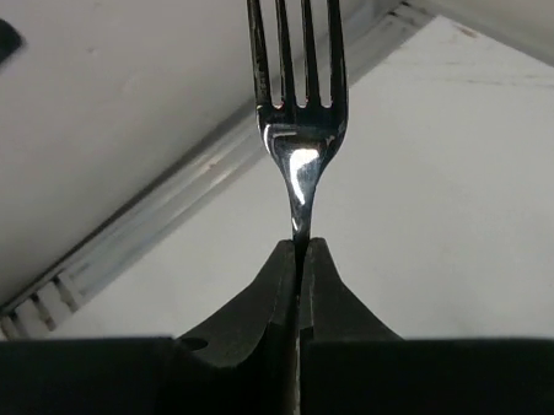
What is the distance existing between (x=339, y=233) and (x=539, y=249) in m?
0.206

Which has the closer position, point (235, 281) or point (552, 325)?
point (552, 325)

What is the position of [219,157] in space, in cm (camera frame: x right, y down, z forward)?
(-7.6, -6.7, 65.6)

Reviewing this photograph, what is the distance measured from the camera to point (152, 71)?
60.5cm

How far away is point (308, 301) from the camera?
0.095 m

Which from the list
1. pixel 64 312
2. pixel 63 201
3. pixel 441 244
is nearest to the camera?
pixel 441 244

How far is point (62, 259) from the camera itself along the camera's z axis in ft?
2.188

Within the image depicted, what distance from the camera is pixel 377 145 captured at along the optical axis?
58.3 cm

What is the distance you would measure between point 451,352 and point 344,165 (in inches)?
21.83

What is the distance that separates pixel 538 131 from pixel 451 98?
0.371 ft

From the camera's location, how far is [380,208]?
1.761 feet

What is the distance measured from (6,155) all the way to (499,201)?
532mm

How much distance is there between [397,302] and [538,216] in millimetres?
177

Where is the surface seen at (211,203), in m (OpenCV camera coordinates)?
(-0.078, -0.006, 0.597)

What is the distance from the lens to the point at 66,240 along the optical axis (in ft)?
2.177

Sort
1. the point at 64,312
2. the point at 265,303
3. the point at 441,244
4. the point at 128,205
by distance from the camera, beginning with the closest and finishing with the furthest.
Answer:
the point at 265,303 → the point at 441,244 → the point at 64,312 → the point at 128,205

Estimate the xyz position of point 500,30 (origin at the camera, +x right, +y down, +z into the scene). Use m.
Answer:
(0.311, -0.247, 0.639)

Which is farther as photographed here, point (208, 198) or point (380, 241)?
point (208, 198)

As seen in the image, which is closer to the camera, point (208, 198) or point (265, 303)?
point (265, 303)

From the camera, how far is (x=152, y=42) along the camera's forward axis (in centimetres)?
58.1

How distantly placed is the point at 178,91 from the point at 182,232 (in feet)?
0.644

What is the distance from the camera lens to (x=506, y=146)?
1.768 feet

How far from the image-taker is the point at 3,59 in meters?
0.189
